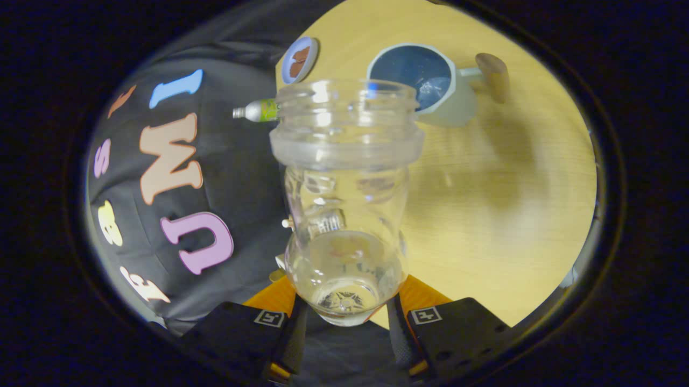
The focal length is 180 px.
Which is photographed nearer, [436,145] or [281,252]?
[436,145]

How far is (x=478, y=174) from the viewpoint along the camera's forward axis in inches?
6.26

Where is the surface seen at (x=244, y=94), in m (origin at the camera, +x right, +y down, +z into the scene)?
(-0.441, -0.512, 0.512)

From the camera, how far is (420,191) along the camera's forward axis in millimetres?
235

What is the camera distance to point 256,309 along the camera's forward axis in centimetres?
6.7

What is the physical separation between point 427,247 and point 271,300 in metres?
0.239

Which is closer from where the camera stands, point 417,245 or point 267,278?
point 417,245

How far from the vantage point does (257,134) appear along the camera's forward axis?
1.954 ft

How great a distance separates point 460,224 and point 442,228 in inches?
1.19

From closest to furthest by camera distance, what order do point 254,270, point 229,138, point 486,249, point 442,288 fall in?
point 486,249
point 442,288
point 229,138
point 254,270

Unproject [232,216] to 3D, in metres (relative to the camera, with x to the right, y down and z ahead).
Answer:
(-0.458, 0.072, 0.585)

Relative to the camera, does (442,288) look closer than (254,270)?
Yes

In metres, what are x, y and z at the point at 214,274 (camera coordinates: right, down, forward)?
(-0.581, 0.366, 0.526)

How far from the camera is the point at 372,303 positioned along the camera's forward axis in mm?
82

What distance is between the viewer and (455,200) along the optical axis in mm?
194

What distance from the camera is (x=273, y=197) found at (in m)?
0.678

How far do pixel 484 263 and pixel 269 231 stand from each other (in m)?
0.729

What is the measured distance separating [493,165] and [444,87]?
11.5cm

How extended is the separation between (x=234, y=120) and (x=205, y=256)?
2.112 ft

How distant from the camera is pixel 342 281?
0.269ft

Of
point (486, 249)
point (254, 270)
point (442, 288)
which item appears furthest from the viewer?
point (254, 270)

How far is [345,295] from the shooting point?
3.20 inches

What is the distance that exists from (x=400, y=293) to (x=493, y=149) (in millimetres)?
183
